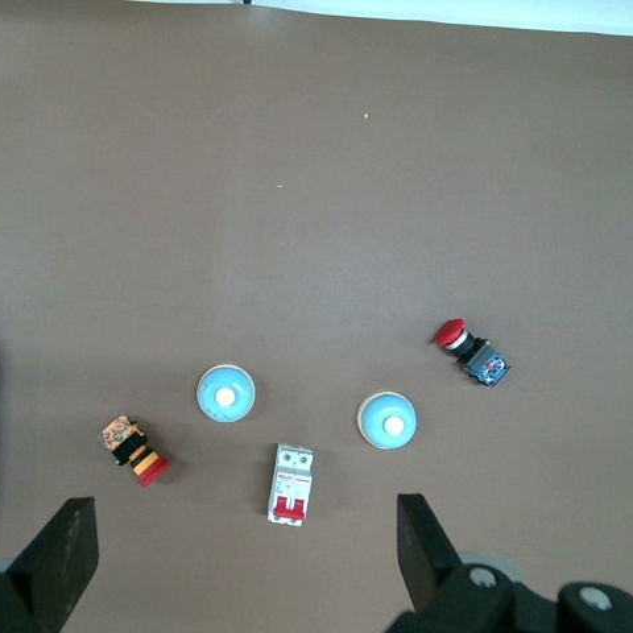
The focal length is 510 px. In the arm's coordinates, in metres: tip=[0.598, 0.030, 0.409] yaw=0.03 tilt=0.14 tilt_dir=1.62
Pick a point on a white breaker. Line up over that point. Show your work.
White breaker: pixel (293, 467)
Spot straight below the gripper: (268, 380)
Gap right in the picture ≈ 0.026 m
Gap up in the picture ≈ -0.087 m
Picture right, in the arm's axes = (cos(yaw), sin(yaw)) = (cos(0.03), sin(0.03)) = (1.000, 0.030)
Picture up, in the arm's axes = (-sin(yaw), cos(yaw)) = (-0.030, 1.000)
Move = gap right · picture right + gap up · picture up = 0.026 · (1.000, 0.030) + (-0.087) · (-0.030, 1.000) = (0.029, -0.086) m
Target = tip + move = (0.598, 0.030) + (0.029, -0.086) = (0.627, -0.056) m
Distance to move = √(0.029² + (-0.086)²) = 0.091 m
Already lined up (within 0.02 m)? 0.091 ≥ 0.02, so no
